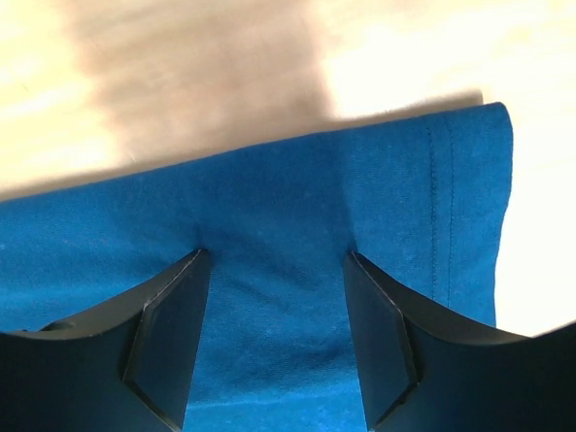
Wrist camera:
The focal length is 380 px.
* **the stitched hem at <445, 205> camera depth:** 14.1 cm
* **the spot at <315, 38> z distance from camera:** 12.1 cm
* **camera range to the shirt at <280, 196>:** 13.7 cm
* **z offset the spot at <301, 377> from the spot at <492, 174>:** 3.8 cm
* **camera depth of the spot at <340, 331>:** 16.7 cm
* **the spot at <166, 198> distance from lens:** 13.8 cm
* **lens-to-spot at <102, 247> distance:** 14.4 cm
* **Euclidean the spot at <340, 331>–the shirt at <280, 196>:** 7.0 cm
